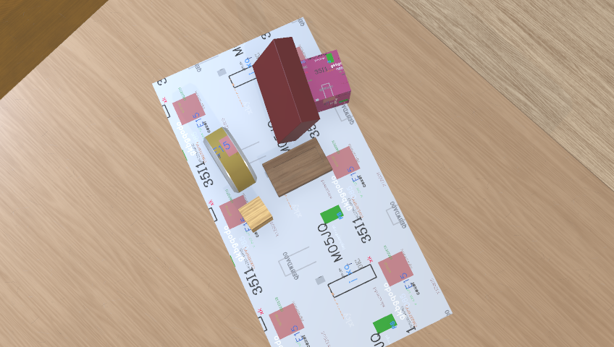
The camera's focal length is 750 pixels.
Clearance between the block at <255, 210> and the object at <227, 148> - 0.7 inches
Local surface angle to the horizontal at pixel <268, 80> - 65°
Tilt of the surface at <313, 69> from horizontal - 0°
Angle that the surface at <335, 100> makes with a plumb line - 0°
